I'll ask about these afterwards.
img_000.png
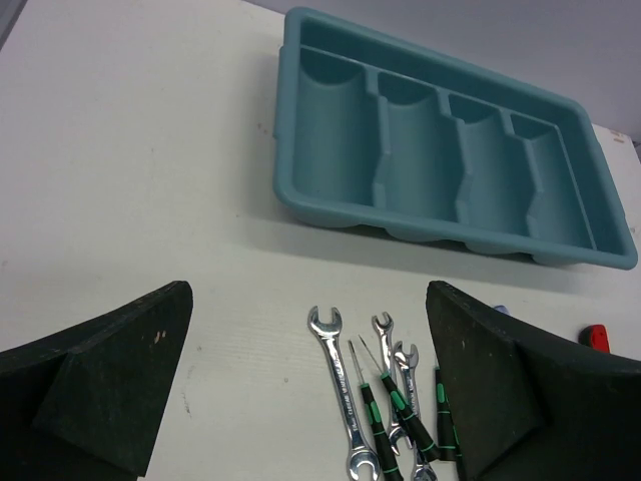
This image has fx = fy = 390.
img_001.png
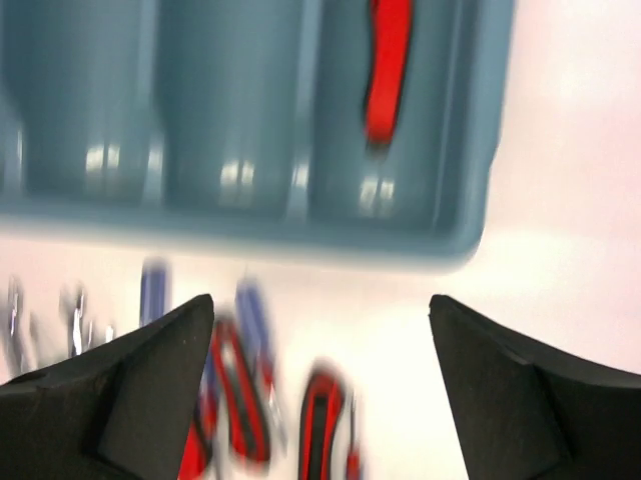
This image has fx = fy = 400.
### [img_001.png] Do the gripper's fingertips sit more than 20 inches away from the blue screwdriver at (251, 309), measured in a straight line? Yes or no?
no

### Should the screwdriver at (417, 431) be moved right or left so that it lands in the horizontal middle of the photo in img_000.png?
left

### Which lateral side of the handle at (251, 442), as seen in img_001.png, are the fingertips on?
right

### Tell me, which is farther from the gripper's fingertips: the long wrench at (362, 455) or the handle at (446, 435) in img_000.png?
the handle

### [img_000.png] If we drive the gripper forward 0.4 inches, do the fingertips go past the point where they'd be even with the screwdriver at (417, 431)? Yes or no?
no

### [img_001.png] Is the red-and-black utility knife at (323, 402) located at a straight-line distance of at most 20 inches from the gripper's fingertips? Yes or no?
yes

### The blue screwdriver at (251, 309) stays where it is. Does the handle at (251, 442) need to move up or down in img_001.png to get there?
up

